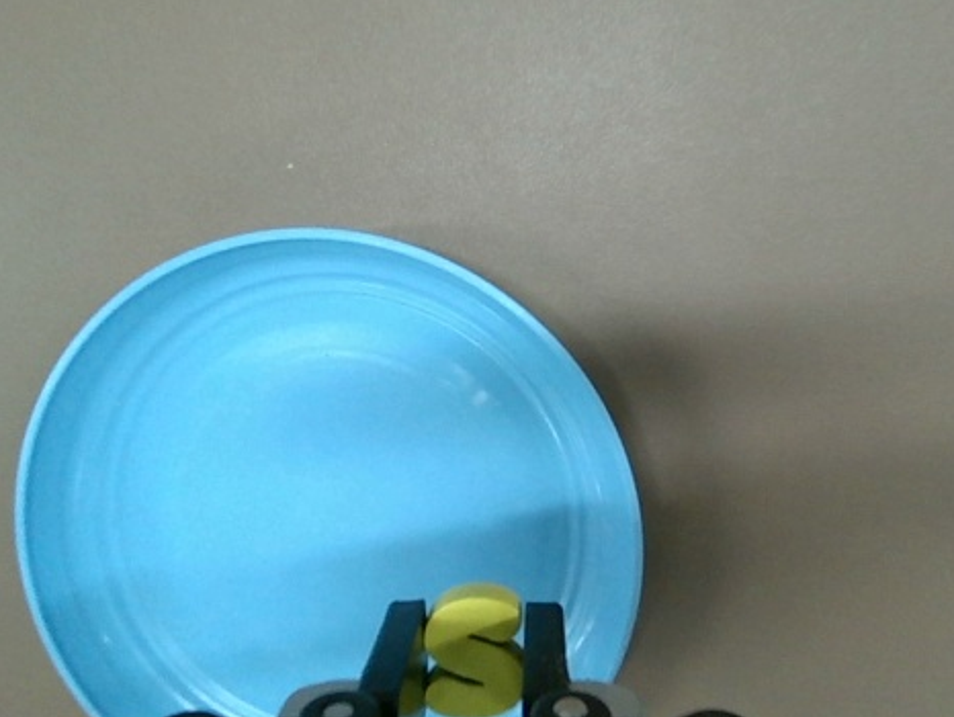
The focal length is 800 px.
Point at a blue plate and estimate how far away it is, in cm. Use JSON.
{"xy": [304, 431], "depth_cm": 26.0}
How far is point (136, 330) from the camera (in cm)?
24.7
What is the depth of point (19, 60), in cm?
25.6
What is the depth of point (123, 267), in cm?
26.2
